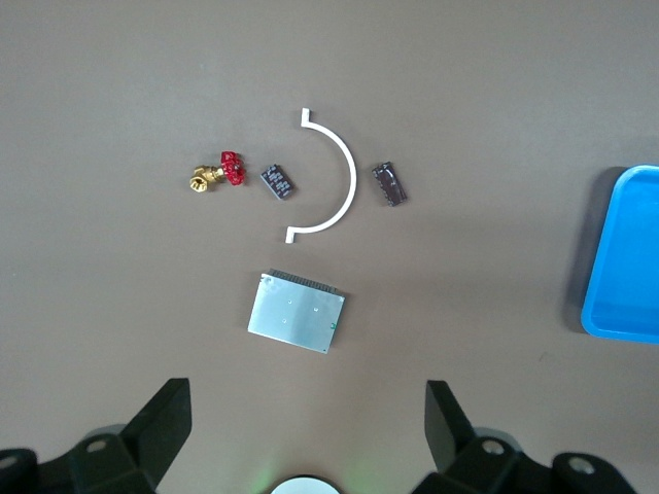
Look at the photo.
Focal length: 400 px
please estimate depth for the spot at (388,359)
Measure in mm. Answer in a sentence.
Along the camera's viewing axis, the spot at (388,359) is 659 mm out.
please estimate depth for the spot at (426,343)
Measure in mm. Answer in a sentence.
Along the camera's viewing axis, the spot at (426,343) is 651 mm out.
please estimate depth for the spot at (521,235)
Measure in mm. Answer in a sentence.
Along the camera's viewing axis, the spot at (521,235) is 610 mm out.
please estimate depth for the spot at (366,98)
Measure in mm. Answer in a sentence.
Along the camera's viewing axis, the spot at (366,98) is 577 mm out.
